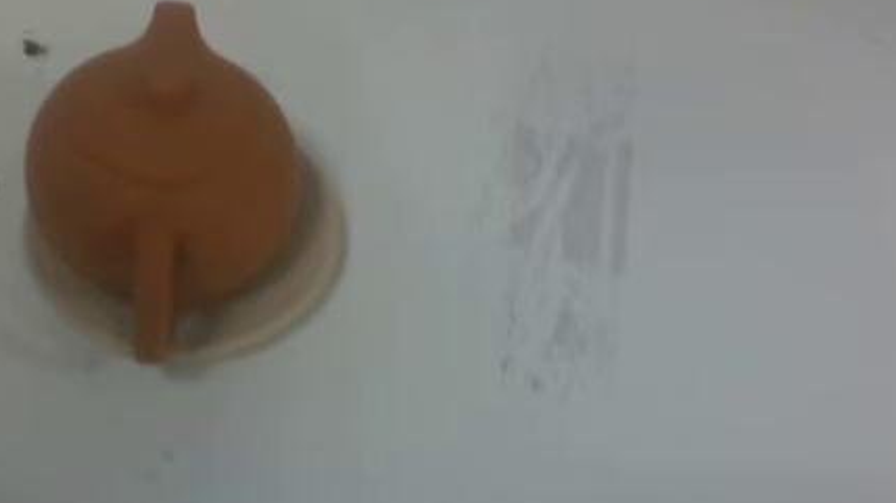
Does the squat reddish-brown clay teapot fit in 1.6 in of space side to side? Answer in JSON.
=> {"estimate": false}
What is the distance between the camera and the squat reddish-brown clay teapot? (Unit: inches) Answer in JSON.
=> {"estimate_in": 15.0}
